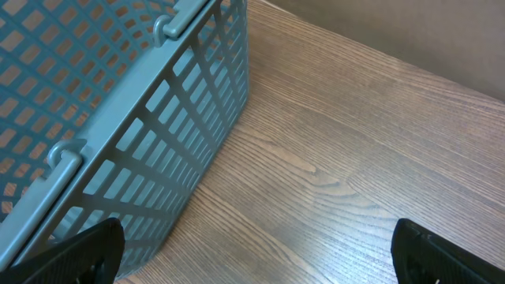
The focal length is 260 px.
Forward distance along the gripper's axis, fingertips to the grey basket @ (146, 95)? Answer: 0.087 m
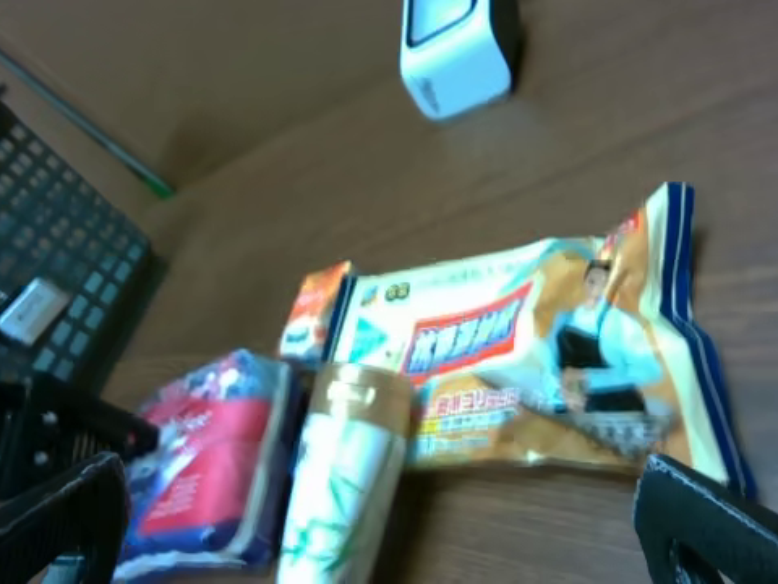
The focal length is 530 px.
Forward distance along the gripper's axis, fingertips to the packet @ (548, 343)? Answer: 0.114 m
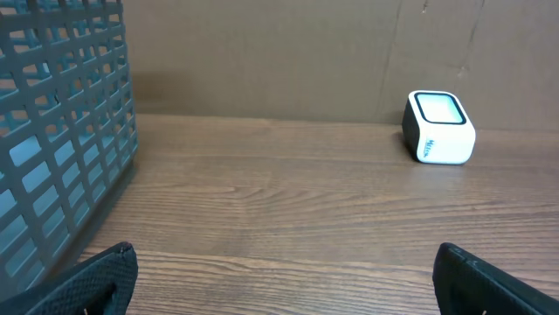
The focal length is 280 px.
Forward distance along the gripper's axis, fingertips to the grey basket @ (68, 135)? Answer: 0.161 m
